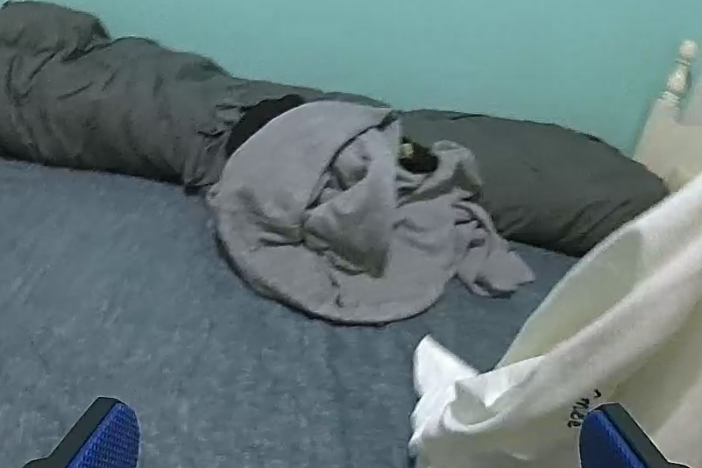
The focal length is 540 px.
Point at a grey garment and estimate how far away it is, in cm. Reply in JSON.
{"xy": [323, 224], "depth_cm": 81.5}
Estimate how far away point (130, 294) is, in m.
0.697
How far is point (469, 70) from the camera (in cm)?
134.0
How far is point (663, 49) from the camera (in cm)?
133.2
